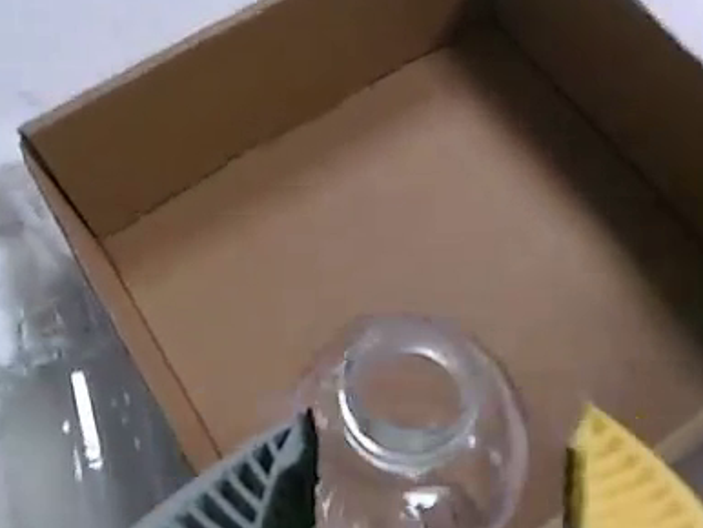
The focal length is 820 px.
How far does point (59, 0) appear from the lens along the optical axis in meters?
0.334

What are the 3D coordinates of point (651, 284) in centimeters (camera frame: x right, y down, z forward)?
(9.3, 0.6, 25.2)

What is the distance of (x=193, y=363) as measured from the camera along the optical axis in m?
0.259

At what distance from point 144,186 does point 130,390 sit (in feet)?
0.225

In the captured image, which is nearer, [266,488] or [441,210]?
[266,488]

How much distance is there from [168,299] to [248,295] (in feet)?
0.087

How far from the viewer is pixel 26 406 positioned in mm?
244

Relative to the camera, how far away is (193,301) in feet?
0.880

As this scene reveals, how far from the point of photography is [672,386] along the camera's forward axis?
0.237 m

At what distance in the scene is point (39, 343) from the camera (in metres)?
0.253

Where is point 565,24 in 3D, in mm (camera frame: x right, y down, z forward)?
(70, -78, 269)

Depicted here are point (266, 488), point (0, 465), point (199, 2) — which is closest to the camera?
point (266, 488)

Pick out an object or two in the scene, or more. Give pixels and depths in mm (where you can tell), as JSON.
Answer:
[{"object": "capped bottle", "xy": [30, 385], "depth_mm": 247}, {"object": "clear bottle", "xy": [419, 419]}]

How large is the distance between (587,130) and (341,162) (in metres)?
0.085

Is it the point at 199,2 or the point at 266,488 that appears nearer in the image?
the point at 266,488

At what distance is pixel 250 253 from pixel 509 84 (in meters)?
0.110

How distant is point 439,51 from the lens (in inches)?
11.92

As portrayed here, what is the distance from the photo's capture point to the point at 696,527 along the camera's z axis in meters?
0.098
